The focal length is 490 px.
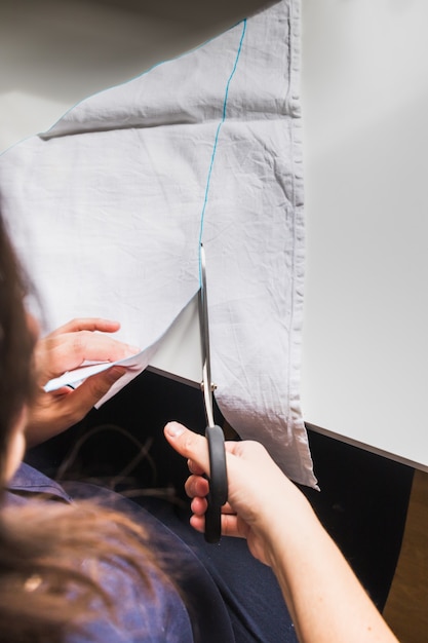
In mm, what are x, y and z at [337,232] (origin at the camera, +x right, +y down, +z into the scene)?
(134, -96, 534)

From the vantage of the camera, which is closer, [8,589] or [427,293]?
[8,589]

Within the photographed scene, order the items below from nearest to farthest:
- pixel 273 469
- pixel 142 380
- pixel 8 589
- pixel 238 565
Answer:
pixel 8 589 → pixel 273 469 → pixel 238 565 → pixel 142 380

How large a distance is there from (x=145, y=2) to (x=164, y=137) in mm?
225

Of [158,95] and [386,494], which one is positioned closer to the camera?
[158,95]

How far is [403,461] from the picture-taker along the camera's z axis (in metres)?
0.46

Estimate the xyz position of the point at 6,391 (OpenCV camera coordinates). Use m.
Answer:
(-0.11, 0.04, 0.26)

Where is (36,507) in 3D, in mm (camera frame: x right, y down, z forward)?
(-153, 160, 423)

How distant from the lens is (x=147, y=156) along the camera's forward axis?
61cm

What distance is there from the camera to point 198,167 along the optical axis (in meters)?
0.59

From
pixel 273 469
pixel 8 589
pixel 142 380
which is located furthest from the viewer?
pixel 142 380

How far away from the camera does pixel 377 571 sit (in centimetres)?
76

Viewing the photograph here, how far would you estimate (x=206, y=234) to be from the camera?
56 cm

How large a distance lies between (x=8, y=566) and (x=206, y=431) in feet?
0.66

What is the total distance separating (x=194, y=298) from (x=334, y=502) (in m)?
0.48

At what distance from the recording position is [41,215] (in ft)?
2.03

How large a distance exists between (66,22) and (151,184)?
0.31 meters

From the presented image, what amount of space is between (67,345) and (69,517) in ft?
0.61

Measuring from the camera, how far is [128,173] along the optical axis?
609mm

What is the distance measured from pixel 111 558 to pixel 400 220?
1.44ft

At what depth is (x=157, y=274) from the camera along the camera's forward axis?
1.86ft

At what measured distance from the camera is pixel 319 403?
495 mm

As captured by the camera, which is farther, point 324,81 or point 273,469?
point 324,81
